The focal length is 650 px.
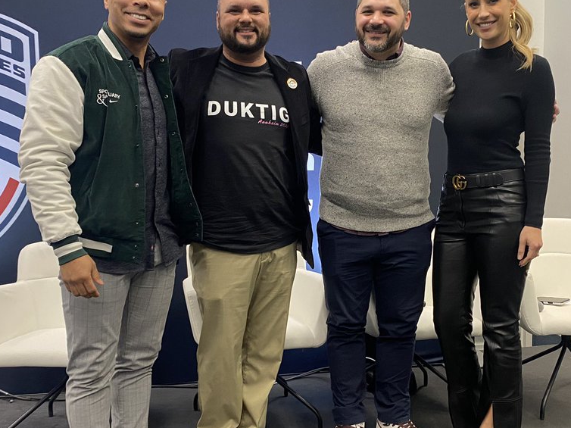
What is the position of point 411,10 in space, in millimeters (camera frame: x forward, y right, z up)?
(3673, 715, 1148)

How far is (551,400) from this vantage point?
3160 mm

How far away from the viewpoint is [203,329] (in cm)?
242

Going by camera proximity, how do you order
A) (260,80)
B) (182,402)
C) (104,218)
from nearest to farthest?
(104,218) < (260,80) < (182,402)

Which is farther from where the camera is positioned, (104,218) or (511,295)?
(511,295)

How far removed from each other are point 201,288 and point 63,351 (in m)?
0.80

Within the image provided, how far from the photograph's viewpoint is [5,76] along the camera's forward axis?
10.8 ft

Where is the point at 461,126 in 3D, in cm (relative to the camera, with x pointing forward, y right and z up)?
(239, 65, 32)

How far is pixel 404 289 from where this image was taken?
8.36 feet

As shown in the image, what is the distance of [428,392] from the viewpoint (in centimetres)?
331

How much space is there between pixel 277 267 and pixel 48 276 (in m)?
1.37

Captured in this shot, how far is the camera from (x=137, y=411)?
2.32m

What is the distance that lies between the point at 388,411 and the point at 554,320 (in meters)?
0.96

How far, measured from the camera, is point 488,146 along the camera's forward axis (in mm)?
2375

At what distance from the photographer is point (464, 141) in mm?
2401

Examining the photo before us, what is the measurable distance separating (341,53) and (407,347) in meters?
1.20

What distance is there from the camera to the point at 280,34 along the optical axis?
11.6ft

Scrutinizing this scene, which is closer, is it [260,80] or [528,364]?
[260,80]

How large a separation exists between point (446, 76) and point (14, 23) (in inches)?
85.2

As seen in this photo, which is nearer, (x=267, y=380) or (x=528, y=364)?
(x=267, y=380)

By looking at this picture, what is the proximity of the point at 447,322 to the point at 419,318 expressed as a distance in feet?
1.29

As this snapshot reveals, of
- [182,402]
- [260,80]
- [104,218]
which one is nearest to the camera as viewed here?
[104,218]

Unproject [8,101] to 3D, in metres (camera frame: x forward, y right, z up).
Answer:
(3.31, -1.39, 0.57)
